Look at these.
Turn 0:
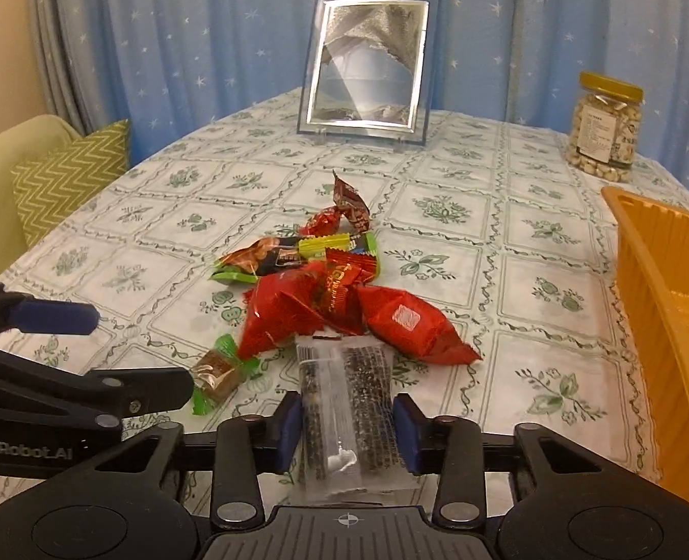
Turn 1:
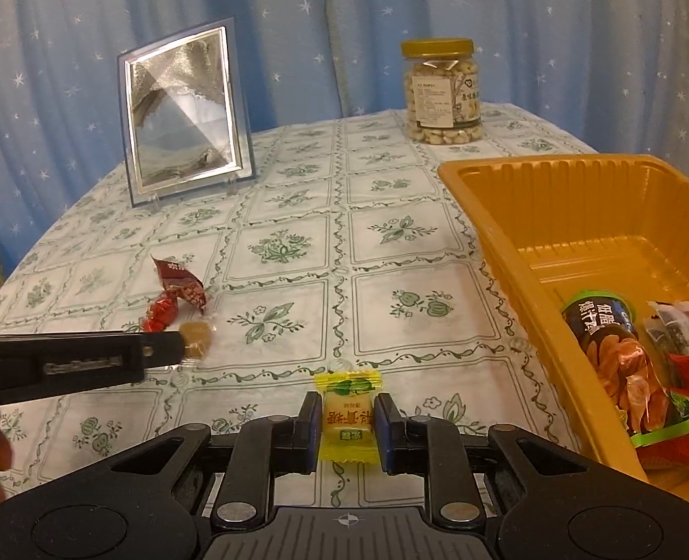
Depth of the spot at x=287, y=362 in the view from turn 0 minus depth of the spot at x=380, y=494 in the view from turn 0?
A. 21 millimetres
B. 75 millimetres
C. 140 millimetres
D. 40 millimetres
B.
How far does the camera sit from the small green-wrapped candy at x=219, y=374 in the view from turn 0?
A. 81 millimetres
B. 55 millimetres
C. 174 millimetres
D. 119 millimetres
C.
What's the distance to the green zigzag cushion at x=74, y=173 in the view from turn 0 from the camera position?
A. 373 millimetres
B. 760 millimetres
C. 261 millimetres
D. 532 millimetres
B.
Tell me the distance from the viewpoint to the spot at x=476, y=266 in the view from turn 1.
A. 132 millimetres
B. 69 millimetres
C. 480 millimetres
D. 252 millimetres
D.
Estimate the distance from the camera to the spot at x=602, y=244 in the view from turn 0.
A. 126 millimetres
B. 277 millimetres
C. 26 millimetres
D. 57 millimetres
B.
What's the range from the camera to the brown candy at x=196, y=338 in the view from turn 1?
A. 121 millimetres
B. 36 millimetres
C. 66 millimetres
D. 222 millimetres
D.
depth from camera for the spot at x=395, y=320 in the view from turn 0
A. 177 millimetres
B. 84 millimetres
A.
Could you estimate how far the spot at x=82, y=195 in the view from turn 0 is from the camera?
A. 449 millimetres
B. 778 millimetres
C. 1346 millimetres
B.
